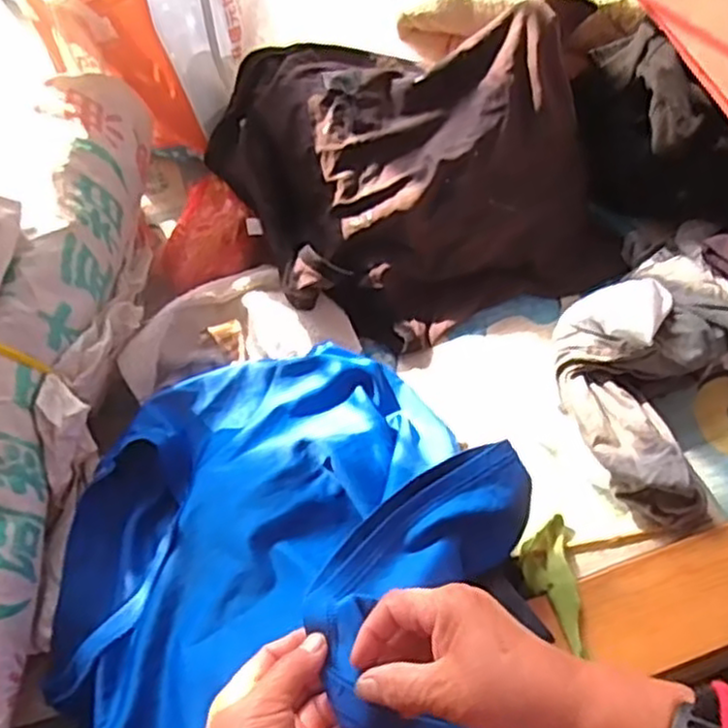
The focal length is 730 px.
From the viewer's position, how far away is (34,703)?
0.618 metres

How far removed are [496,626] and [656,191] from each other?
65.8 cm

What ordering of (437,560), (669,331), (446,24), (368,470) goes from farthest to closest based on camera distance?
(446,24)
(669,331)
(368,470)
(437,560)

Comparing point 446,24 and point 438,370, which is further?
point 446,24

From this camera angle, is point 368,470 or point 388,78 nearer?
point 368,470

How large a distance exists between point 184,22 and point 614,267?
0.574 m

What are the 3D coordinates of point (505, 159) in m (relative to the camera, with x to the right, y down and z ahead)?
(0.154, -0.222, 0.791)

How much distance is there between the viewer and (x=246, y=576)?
607 mm

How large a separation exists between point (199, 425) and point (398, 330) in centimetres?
24.4

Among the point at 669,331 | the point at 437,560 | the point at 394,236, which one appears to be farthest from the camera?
the point at 394,236

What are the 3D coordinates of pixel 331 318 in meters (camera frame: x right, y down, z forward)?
(-0.037, -0.051, 0.821)

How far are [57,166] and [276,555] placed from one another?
441 millimetres

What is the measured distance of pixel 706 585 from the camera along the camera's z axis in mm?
632

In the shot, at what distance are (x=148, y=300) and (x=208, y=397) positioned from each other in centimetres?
23.6

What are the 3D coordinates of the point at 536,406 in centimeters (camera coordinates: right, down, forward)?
(18.2, 4.5, 76.2)

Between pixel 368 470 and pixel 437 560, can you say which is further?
pixel 368 470

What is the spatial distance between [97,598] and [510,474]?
38.0 centimetres

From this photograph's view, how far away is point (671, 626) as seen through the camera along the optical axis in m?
0.619

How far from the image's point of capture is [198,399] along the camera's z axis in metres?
0.725

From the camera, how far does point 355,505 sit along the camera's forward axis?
2.050 feet

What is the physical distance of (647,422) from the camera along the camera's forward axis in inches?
26.74

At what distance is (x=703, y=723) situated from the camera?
1.078 ft

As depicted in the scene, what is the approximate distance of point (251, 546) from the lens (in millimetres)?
614
